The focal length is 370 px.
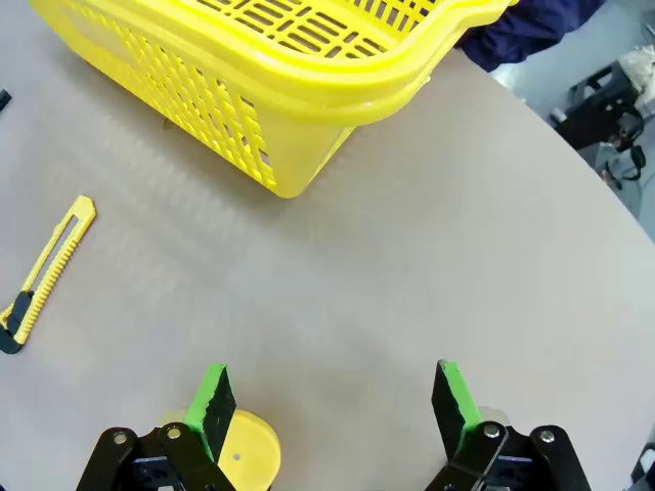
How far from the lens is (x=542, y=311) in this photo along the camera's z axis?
0.278m

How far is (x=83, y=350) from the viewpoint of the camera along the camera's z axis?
0.225 m

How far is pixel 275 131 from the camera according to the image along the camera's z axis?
0.141 m

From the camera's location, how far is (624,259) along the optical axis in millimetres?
304

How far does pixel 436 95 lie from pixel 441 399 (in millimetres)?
271

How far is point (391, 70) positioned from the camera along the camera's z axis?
0.242ft

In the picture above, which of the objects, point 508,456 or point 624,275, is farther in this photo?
point 624,275

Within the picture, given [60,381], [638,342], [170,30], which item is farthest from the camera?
[638,342]

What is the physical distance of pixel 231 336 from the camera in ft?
0.798

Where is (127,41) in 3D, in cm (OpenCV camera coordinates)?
(-9.5, -10.1, 13.7)

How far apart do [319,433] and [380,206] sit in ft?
0.560

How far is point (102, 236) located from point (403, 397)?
0.826 ft

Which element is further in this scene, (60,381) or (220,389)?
(60,381)

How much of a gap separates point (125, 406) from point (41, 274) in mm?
120

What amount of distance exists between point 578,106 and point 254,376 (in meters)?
1.895

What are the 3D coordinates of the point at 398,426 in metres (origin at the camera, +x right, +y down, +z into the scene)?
(0.051, 0.124, 0.246)

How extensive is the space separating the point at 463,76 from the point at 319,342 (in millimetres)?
275

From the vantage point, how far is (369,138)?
285 millimetres

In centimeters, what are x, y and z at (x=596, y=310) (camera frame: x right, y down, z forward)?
(25.7, 5.3, 28.7)

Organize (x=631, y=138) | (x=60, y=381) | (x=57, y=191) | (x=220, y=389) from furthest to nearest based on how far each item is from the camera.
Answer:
(x=631, y=138) > (x=57, y=191) > (x=60, y=381) > (x=220, y=389)

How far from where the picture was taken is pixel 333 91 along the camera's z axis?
7.3cm

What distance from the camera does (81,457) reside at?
20.7 centimetres

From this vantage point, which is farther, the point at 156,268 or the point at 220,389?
the point at 156,268
